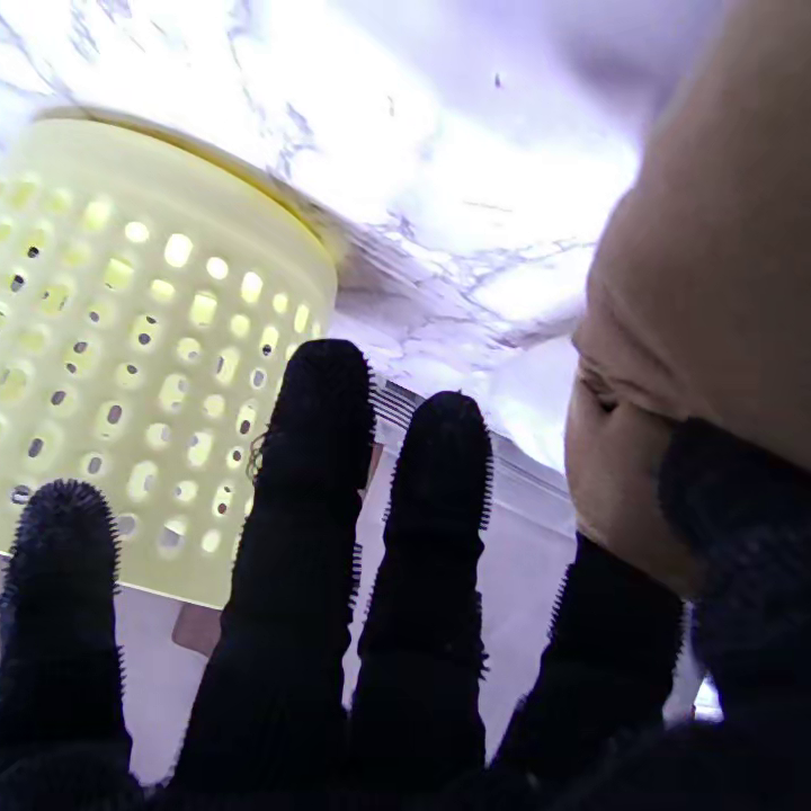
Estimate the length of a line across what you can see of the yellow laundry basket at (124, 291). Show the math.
True span: about 16.6 cm
Opposite edges: (2, 551), (153, 137)
Span in pixels = sqrt((153 - 2)^2 + (551 - 137)^2) = 441 px
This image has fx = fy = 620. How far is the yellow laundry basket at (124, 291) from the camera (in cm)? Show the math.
Depth = focal length * true span / span in pixels = 620 * 16.6 / 441 = 23.3 cm
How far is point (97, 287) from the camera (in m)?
0.231
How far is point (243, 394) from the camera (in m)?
0.258
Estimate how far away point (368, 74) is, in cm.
17.3
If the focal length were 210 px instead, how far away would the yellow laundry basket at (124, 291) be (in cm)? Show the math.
Depth = focal length * true span / span in pixels = 210 * 16.6 / 441 = 7.9 cm
